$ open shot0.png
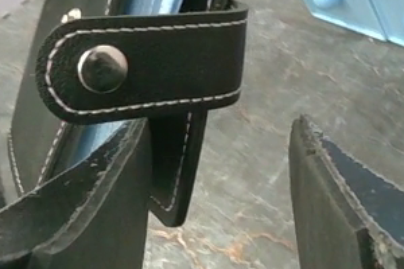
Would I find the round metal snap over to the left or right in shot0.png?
left
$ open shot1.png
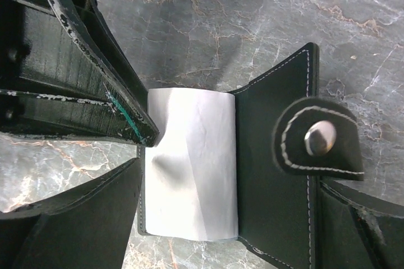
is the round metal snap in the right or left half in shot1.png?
right
